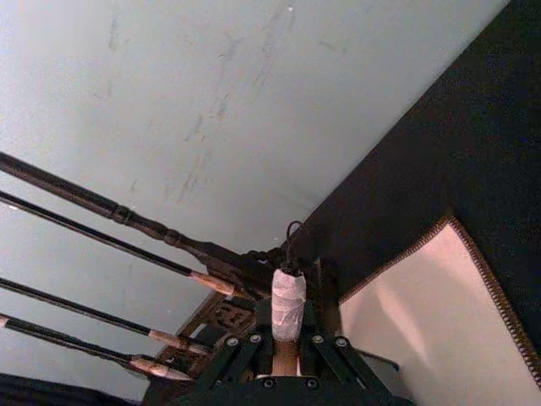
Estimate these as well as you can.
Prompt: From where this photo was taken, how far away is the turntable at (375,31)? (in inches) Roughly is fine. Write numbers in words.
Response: turntable not visible

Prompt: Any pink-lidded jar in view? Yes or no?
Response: no

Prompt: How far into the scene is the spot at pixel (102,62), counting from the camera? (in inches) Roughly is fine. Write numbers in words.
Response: thirteen inches

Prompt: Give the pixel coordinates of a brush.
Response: (286,304)

